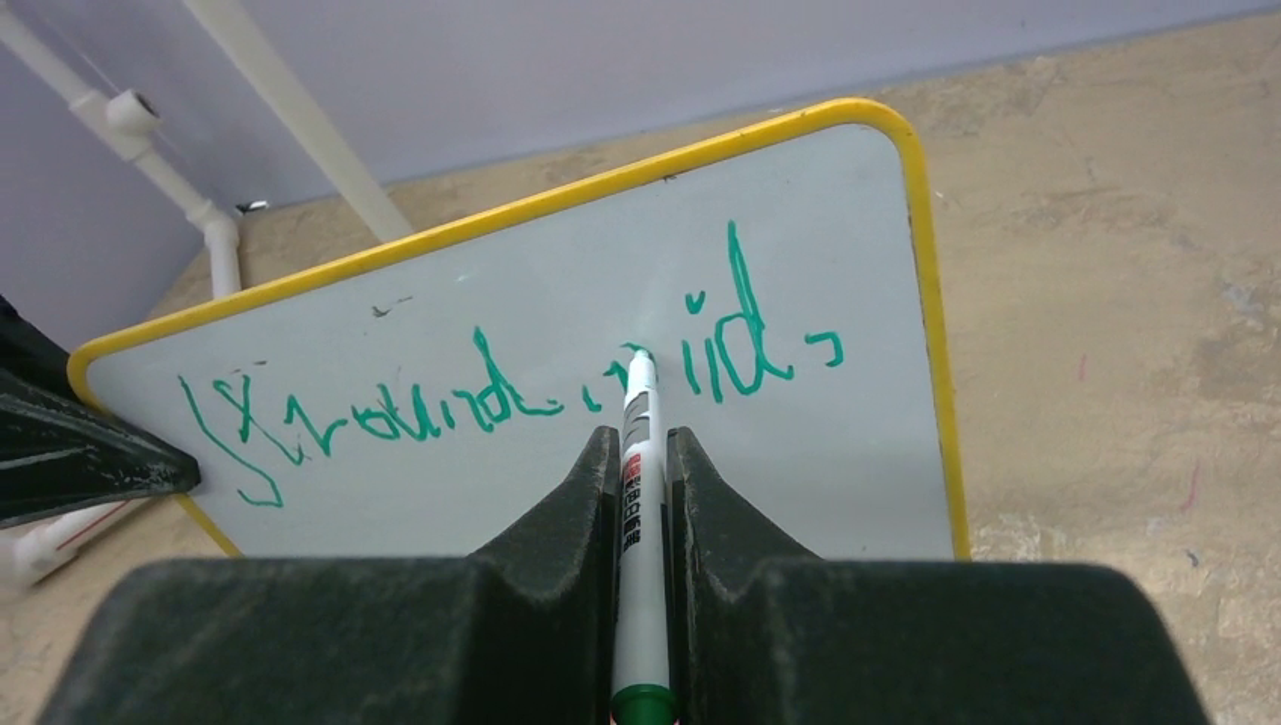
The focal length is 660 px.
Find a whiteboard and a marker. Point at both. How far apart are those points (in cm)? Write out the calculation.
Whiteboard: pixel (384, 393), depth ≈ 22.5 cm
Marker: pixel (647, 678), depth ≈ 8.4 cm
Offset across the image ≈ 9.7 cm
Depth offset = 22.5 - 8.4 = 14.1 cm
Total distance = √(offset across the image² + depth offset²) = √(9.7² + 14.1²) = 17.1 cm
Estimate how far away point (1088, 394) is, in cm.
32.2
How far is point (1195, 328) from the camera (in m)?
0.32
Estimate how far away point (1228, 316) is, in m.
0.32
